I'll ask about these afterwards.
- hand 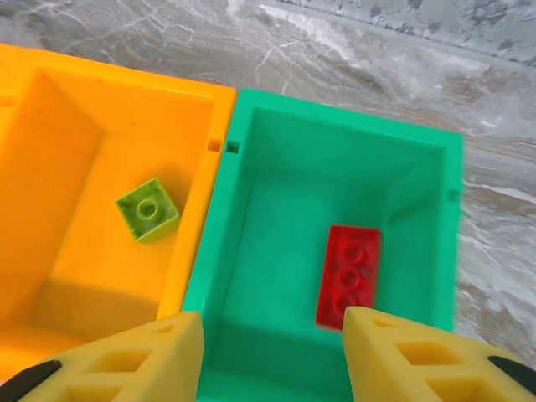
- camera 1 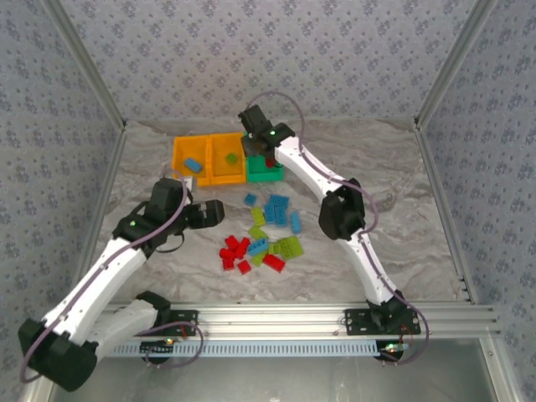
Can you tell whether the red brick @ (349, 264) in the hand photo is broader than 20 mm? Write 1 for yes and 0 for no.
1
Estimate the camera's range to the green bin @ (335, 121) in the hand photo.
169 mm
